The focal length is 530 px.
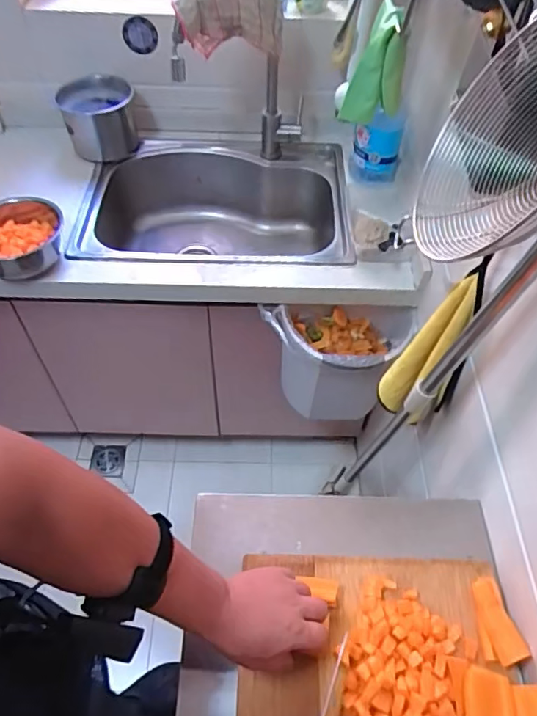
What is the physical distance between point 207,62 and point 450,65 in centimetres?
48.1

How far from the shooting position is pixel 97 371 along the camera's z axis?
4.578 ft

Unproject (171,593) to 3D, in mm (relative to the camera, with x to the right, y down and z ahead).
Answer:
(-90, 218, 488)

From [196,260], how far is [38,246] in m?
0.294

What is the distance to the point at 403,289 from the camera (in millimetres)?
1021

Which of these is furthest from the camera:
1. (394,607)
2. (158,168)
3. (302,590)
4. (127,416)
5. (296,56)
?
(127,416)

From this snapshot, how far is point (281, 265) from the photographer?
1.044 meters

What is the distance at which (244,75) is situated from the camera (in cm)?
110.4

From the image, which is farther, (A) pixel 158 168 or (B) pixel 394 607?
(A) pixel 158 168

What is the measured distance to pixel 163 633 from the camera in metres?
1.322

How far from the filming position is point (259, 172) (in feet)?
4.169

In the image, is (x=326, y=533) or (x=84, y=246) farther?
(x=84, y=246)

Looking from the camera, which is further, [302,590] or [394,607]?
[394,607]

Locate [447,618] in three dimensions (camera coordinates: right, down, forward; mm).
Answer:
(218, 316, 640)

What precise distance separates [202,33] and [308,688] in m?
1.052

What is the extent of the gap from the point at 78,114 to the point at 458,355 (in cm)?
92.9

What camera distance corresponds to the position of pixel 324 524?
0.715 m

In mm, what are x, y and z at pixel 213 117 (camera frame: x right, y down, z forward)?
(-128, -563, 1235)

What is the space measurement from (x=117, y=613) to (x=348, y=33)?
3.490 ft

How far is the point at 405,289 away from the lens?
3.347 feet

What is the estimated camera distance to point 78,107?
111.7 cm

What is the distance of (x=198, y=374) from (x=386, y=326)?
0.542 meters

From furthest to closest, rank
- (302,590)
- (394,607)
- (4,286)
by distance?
1. (4,286)
2. (394,607)
3. (302,590)
